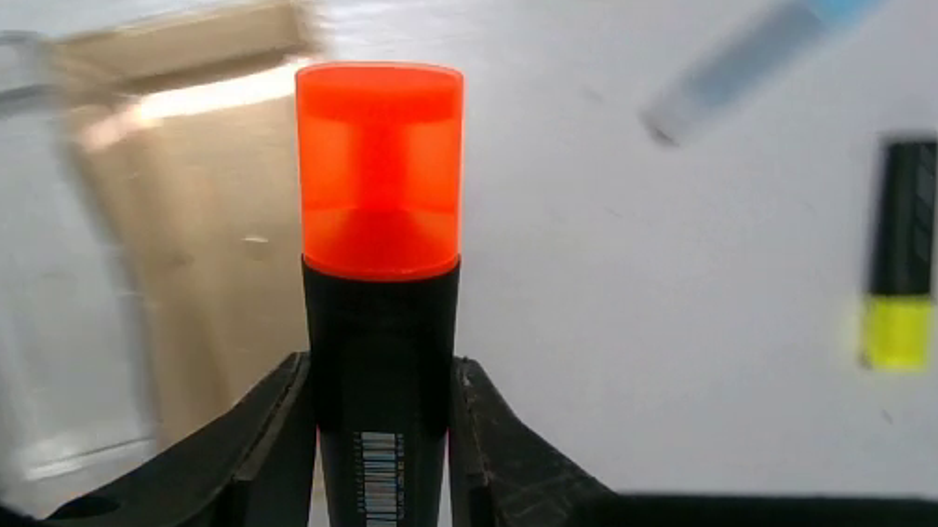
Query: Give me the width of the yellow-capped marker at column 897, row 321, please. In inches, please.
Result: 1.0
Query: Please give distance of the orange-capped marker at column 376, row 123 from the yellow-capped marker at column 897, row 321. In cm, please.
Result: 31.1
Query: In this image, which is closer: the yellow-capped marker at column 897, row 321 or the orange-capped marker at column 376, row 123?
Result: orange-capped marker
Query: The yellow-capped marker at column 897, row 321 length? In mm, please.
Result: 103
